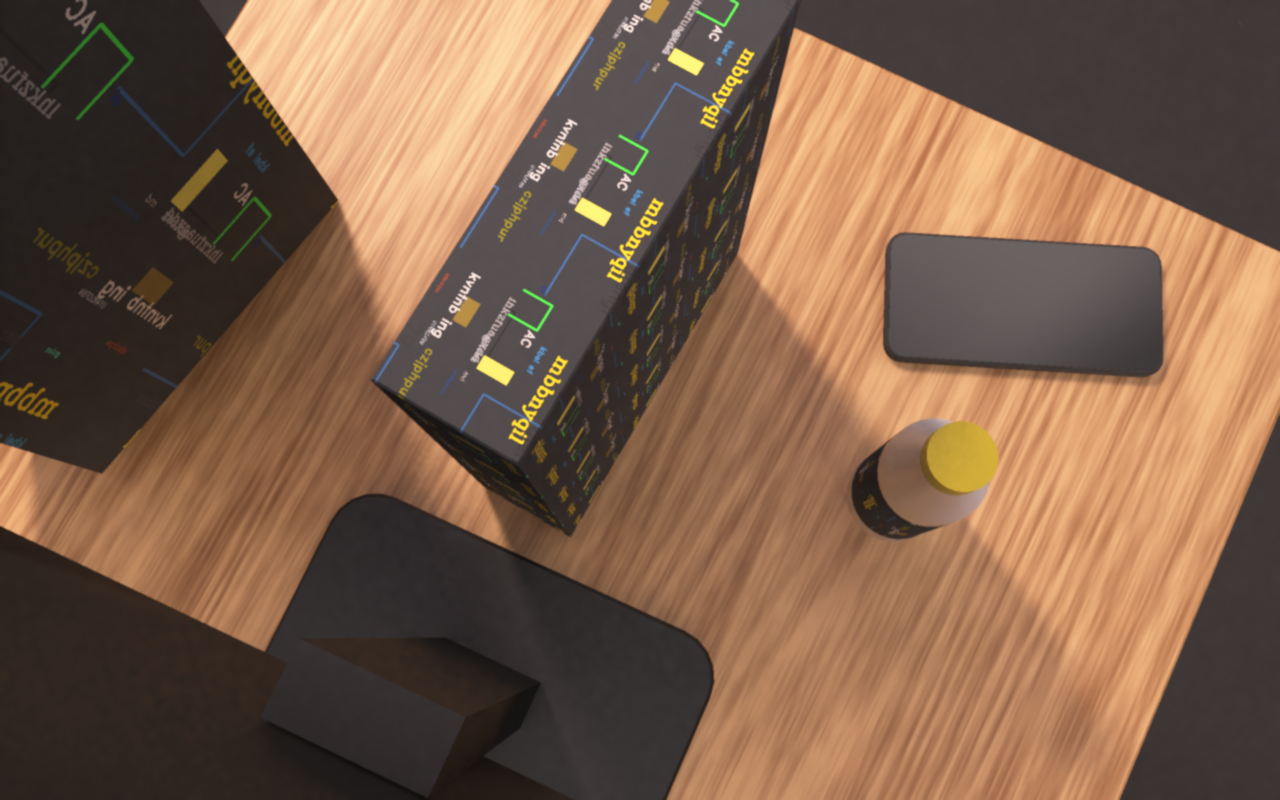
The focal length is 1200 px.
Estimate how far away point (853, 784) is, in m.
0.62
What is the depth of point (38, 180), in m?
0.45
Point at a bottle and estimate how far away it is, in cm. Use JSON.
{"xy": [922, 479], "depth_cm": 52.2}
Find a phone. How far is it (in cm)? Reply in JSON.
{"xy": [1023, 305], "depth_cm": 65.9}
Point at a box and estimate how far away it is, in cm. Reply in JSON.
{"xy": [595, 251], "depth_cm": 38.5}
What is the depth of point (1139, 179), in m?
1.53
